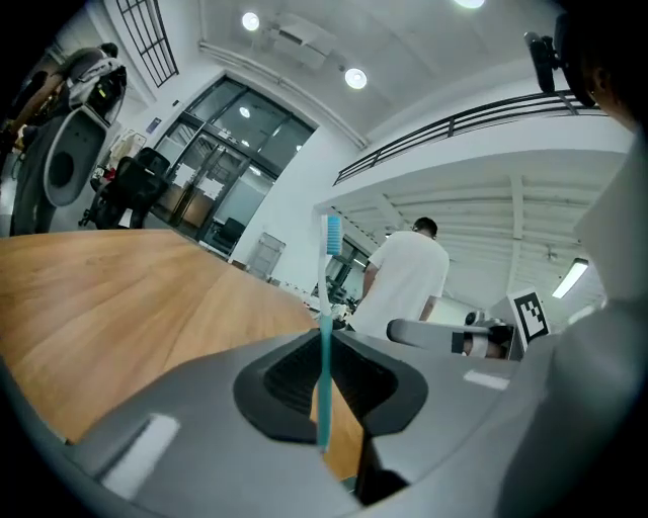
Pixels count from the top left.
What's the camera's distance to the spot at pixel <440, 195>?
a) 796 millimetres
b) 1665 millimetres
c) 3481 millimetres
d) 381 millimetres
b
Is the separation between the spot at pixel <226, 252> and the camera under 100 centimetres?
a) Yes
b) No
b
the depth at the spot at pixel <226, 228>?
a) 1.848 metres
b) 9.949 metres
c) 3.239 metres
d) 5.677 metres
c
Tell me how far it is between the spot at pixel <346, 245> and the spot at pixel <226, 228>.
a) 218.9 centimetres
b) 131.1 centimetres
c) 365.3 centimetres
c
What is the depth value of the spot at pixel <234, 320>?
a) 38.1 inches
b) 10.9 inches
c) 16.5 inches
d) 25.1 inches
c
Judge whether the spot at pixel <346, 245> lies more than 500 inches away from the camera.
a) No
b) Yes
a
